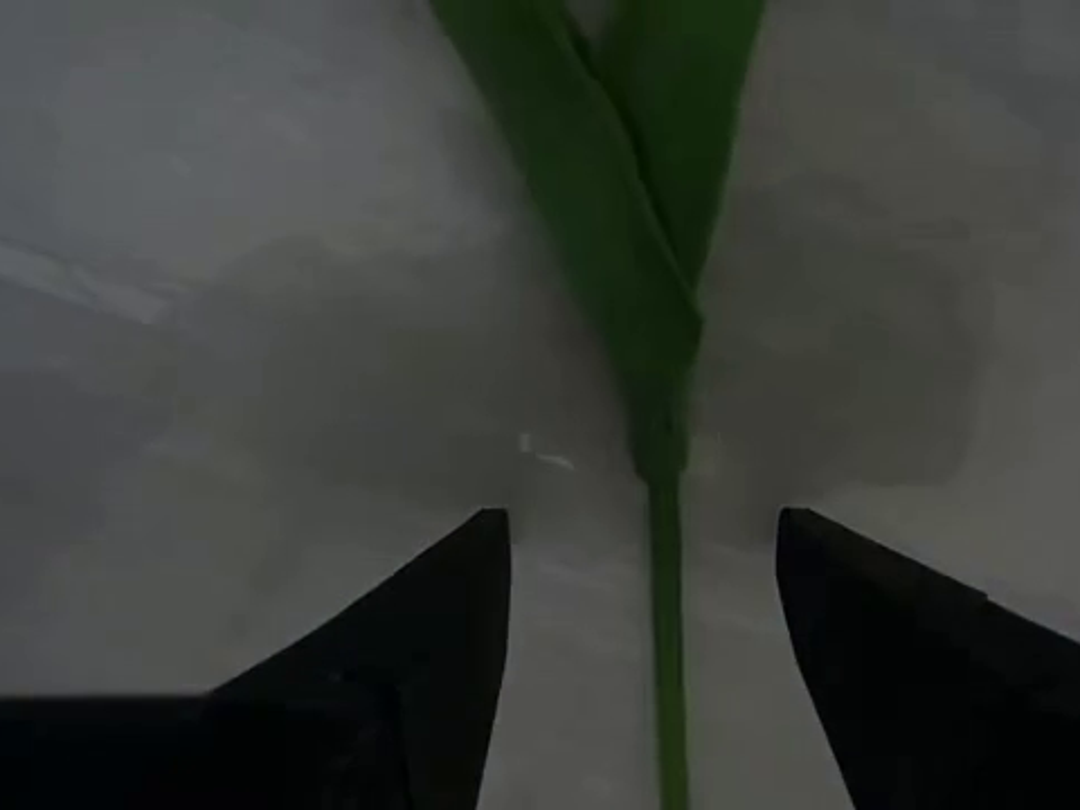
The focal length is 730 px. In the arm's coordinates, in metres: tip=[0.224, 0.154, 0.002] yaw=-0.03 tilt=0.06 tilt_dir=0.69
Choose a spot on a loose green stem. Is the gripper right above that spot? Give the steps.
Loose green stem: pixel (664, 653)
Going straight down, the gripper lands at: (639, 515)
Error right in the picture ≈ 0.005 m
Error up in the picture ≈ -0.027 m
Picture right, in the arm's axes = (cos(yaw), sin(yaw)) = (cos(-0.03), sin(-0.03)) = (1.000, -0.030)
Picture up, in the arm's axes = (-sin(yaw), cos(yaw)) = (0.030, 1.000)
Move = error right × picture right + error up × picture up = 0.005 × (1.000, -0.030) + (-0.027) × (0.030, 1.000) = (0.004, -0.027) m
Goal = tip + move = (0.224, 0.154) + (0.004, -0.027) = (0.228, 0.127) m
Distance to move = √(0.004² + (-0.027)²) = 0.027 m
Lined up (within 0.02 m)? 0.027 ≥ 0.02, so no
